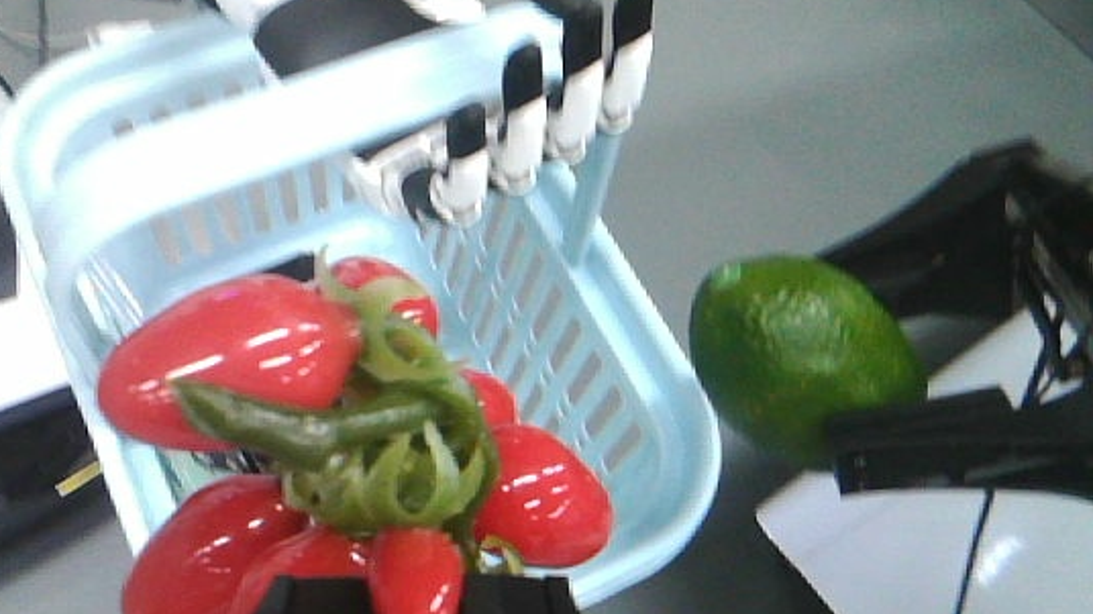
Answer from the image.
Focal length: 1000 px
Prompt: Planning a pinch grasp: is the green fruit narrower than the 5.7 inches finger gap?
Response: Yep.

